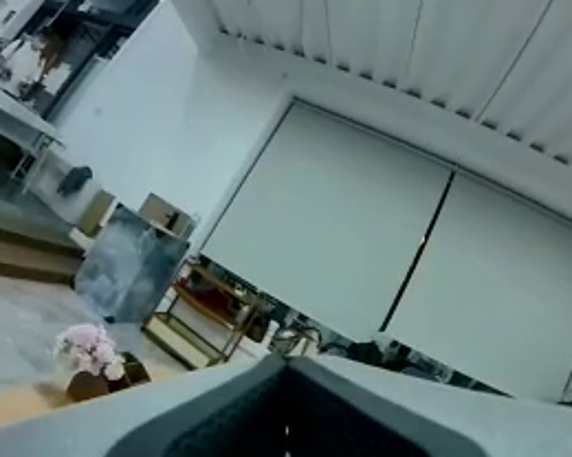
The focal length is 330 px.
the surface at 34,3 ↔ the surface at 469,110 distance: 26 ft.
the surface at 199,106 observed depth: 11 ft.
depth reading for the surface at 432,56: 7 ft.
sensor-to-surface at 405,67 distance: 8 ft.
